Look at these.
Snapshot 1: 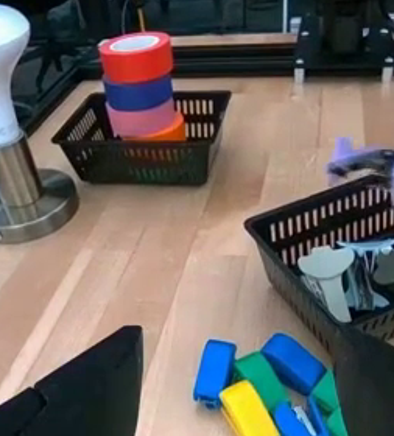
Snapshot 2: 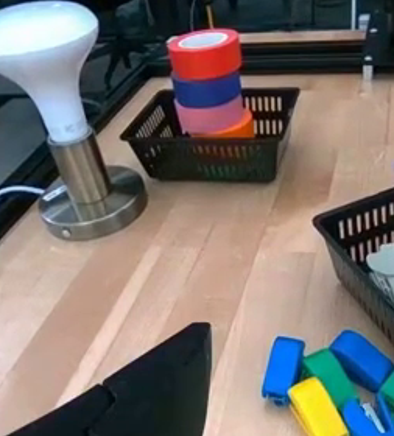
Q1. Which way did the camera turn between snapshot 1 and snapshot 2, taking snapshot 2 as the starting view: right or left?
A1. Right.

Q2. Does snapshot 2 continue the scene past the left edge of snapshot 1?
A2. Yes.

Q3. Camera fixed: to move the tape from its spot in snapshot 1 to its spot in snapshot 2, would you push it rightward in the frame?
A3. Yes.

